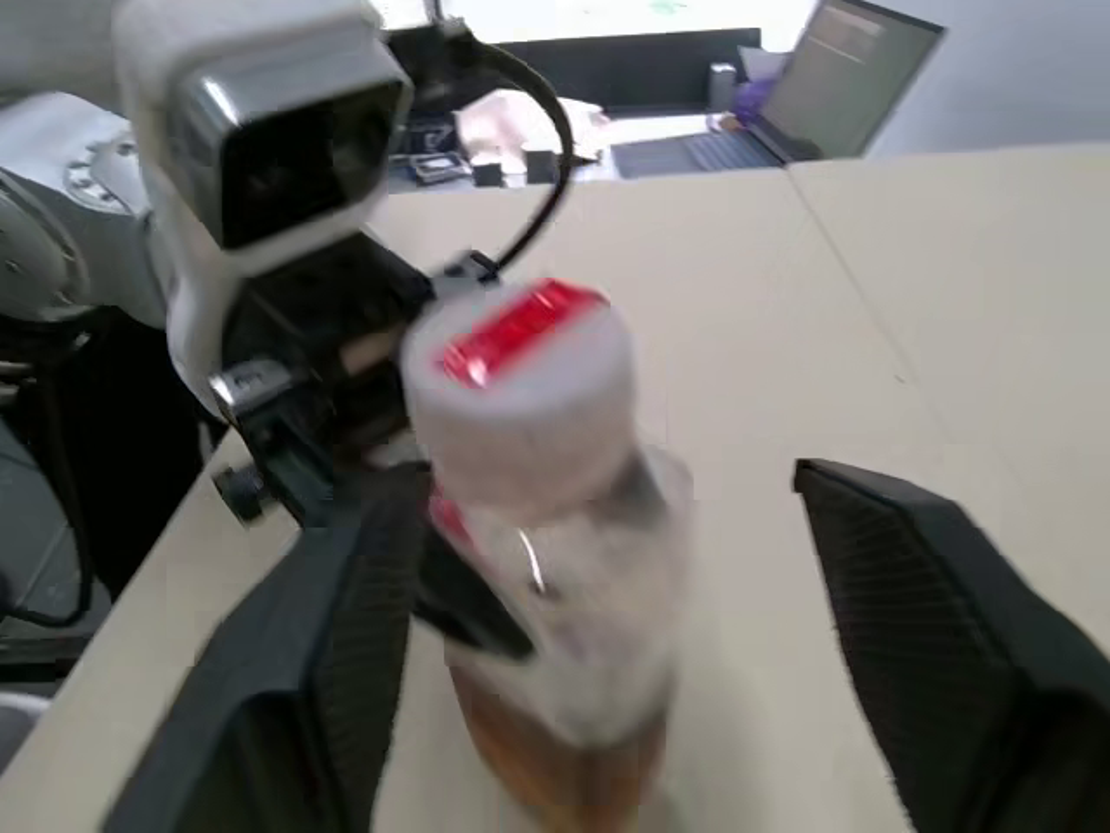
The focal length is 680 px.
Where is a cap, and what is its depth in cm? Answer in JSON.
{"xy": [517, 373], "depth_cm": 10.0}
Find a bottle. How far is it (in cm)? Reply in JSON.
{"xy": [568, 512], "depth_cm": 10.9}
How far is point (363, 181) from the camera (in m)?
0.16
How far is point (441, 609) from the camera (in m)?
0.13
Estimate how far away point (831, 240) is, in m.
0.50
